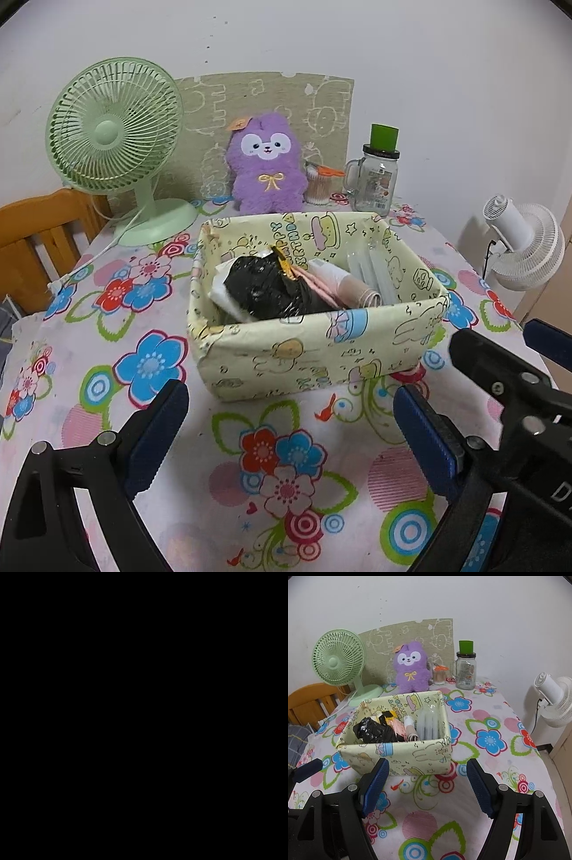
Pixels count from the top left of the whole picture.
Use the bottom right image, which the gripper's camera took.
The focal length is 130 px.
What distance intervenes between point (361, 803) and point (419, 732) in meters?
0.183

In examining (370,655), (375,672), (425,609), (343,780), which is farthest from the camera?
(375,672)

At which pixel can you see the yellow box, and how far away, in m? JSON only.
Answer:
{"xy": [398, 753], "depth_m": 0.185}

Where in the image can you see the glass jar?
(465, 672)

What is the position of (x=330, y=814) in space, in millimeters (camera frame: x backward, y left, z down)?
(-56, 69, 66)

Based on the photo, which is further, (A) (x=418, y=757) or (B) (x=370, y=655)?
(B) (x=370, y=655)

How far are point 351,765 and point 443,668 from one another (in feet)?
1.431

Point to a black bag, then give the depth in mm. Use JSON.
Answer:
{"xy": [376, 732], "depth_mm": 223}

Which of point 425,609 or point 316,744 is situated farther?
point 425,609

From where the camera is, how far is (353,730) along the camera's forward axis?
215mm

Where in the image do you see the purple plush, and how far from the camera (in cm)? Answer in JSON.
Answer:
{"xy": [412, 668], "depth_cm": 47.3}

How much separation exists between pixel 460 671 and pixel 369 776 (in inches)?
18.14

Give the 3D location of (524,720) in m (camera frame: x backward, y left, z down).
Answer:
(-0.753, -0.637, 0.008)

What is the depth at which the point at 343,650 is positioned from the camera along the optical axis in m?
0.324

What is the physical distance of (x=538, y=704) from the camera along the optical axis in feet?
1.651

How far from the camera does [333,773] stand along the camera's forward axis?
0.249 metres

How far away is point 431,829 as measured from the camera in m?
0.158

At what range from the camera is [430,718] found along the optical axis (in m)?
0.268

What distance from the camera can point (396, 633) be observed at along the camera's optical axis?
0.487 metres

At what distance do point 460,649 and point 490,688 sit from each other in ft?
0.646

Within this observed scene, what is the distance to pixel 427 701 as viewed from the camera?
0.306m
